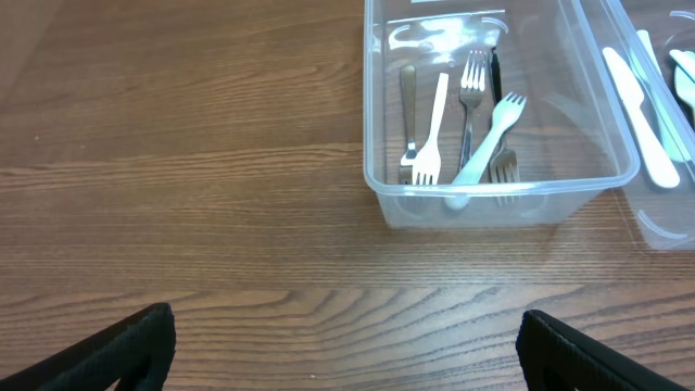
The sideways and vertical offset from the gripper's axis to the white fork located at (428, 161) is 81 millimetres right and 53 millimetres down.
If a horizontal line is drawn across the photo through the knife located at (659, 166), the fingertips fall below it.
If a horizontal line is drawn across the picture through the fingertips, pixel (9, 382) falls below it.
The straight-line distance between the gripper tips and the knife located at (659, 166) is 366 millimetres.
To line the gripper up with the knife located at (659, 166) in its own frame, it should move 283 millimetres right and 43 millimetres down.
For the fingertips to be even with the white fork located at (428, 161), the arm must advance 268 millimetres.
